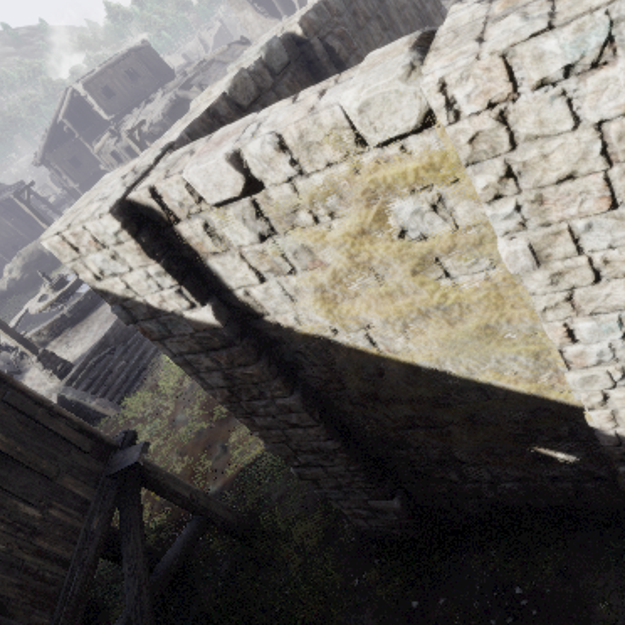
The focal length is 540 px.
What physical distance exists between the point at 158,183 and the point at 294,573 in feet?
27.3

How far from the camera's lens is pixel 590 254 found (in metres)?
3.71

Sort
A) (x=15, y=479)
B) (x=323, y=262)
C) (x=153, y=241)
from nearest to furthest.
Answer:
(x=323, y=262), (x=153, y=241), (x=15, y=479)

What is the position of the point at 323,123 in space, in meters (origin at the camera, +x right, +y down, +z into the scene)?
(0.10, -1.48, 4.12)

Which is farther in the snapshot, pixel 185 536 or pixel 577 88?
pixel 185 536

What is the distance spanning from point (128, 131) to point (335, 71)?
62.7 feet

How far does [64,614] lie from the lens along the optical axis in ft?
26.5

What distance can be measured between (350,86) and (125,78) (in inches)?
1773

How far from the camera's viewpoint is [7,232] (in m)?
49.5

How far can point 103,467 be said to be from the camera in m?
9.94

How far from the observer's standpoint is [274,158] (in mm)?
4561

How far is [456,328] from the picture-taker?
5.25 meters

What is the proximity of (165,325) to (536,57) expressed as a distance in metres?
5.05

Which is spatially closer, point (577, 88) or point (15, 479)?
point (577, 88)

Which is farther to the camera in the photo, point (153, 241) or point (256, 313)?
point (256, 313)

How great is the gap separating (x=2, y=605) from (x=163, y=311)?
14.2 feet

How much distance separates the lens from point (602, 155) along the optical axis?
3135 mm

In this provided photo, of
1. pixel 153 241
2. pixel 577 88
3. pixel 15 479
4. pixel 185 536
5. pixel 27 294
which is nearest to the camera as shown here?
pixel 577 88

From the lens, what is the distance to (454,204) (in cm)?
421

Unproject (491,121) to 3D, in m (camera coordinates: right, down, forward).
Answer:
(1.16, -1.23, 3.25)

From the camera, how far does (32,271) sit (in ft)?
140

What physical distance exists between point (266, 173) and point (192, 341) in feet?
8.89

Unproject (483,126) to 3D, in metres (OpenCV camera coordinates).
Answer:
(1.11, -1.21, 3.30)
